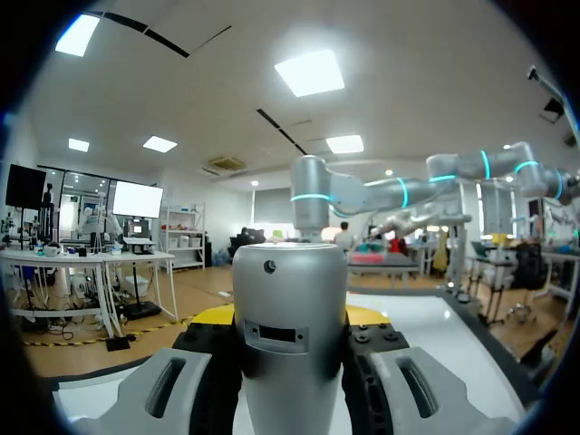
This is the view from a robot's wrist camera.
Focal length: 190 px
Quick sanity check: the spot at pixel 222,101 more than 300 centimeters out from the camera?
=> No
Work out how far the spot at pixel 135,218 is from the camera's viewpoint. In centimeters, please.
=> 161.1 centimeters
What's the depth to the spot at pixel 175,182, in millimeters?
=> 4243 millimeters
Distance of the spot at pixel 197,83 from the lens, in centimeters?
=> 156.9 centimeters
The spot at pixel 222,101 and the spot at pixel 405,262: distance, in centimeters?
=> 281.5 centimeters
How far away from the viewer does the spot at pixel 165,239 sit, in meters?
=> 3.841 meters
